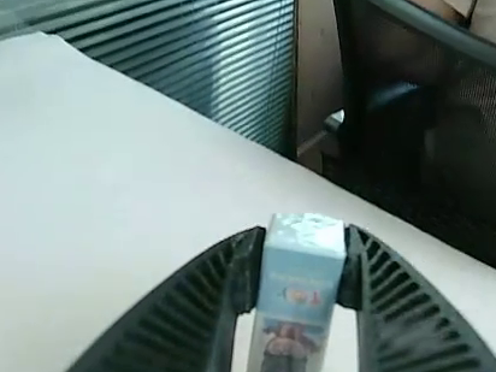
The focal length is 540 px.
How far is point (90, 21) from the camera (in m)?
0.835
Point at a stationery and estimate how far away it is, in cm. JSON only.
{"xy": [295, 348], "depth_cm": 13.6}
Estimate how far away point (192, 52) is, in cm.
105.2
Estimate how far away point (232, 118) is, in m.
1.256
